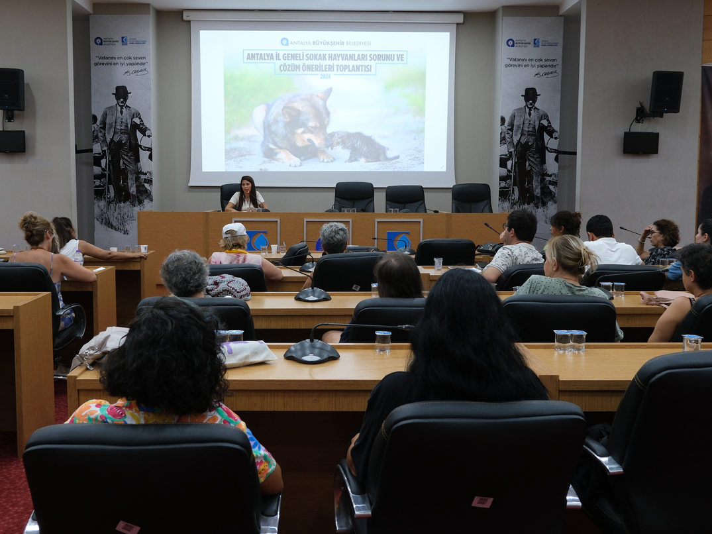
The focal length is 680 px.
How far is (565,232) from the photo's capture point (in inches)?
182

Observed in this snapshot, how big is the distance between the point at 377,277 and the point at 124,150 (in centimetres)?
658

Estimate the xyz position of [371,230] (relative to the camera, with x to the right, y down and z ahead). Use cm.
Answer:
(16, -39, 716)

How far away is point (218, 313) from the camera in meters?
2.52

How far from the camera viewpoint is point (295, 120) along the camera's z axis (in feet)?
28.7

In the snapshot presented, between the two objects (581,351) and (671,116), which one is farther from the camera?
(671,116)

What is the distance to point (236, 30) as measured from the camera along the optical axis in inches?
335

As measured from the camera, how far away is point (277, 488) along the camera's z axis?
1488 millimetres

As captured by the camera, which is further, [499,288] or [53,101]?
[53,101]

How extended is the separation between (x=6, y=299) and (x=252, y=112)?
19.4ft

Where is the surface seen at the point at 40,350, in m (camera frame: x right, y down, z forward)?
(-1.51, 0.40, 3.19)

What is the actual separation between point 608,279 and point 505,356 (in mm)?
2603

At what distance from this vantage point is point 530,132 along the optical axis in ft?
28.8

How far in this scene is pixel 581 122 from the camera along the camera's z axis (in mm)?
7960

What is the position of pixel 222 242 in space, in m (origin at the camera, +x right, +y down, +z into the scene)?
(-0.89, -0.16, 4.46)

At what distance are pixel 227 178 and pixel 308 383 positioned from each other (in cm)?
719

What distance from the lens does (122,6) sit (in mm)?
8232

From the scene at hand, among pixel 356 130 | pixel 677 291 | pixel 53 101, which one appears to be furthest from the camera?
pixel 356 130

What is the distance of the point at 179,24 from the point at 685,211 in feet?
21.7

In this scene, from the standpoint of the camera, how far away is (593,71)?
7.91 meters

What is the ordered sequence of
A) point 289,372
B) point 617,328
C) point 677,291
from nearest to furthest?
point 289,372, point 617,328, point 677,291

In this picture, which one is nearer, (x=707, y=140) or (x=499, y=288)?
(x=499, y=288)

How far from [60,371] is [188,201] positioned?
16.0 ft
